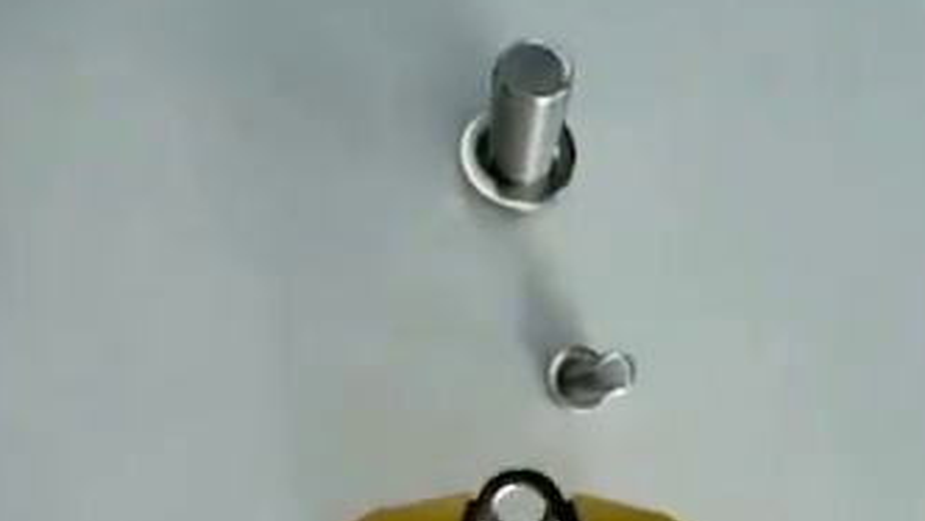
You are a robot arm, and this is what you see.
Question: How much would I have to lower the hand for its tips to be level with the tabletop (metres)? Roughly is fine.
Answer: The fingertips are 0.04 m off the tabletop.

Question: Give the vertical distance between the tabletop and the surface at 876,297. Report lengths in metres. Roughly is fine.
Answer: The surface at 876,297 is 0.00 m above the tabletop.

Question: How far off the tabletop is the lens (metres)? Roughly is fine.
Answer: The camera is 0.18 m above the tabletop.

